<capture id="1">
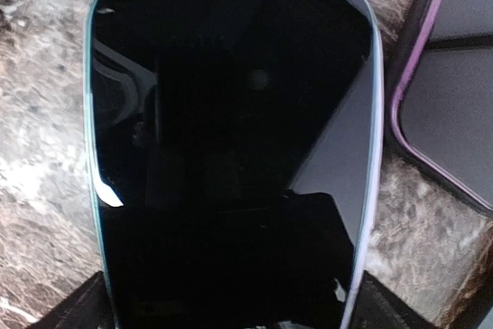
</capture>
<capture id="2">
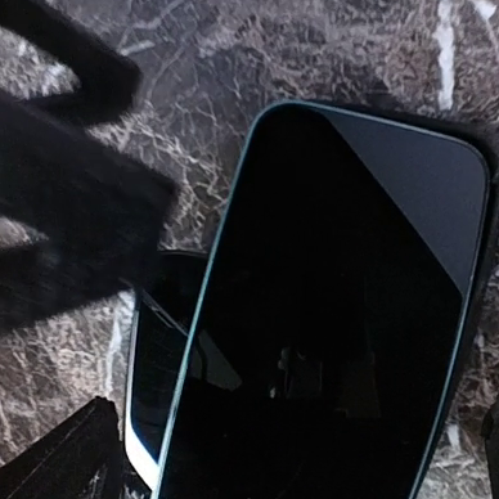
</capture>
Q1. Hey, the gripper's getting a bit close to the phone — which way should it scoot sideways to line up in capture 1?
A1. right

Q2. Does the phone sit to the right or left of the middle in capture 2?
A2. right

